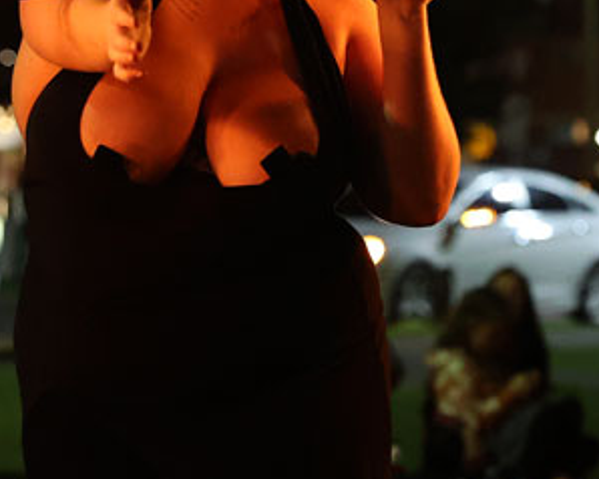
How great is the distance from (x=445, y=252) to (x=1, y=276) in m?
9.26

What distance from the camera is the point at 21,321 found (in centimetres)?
362

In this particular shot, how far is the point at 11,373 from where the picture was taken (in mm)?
18810

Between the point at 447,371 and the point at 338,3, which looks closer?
the point at 338,3

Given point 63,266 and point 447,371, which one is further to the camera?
point 447,371

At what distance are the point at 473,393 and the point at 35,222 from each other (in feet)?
27.0

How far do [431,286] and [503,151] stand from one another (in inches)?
1359

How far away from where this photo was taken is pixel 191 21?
3.53 metres

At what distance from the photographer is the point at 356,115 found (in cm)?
363

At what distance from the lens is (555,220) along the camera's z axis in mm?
26110

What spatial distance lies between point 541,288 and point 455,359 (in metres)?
13.9

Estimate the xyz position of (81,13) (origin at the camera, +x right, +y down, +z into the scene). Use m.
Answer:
(-0.29, -0.30, 3.34)

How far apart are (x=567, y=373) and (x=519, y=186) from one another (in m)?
6.65

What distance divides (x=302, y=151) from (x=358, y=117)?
6.2 inches

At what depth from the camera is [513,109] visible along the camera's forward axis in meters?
59.9

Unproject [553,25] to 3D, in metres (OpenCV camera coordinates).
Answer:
(6.12, -5.15, 60.68)

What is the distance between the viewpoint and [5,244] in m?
31.9

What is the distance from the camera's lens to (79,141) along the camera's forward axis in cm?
349

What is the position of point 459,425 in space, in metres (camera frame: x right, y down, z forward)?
(0.74, 0.86, 11.67)

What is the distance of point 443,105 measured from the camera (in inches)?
145
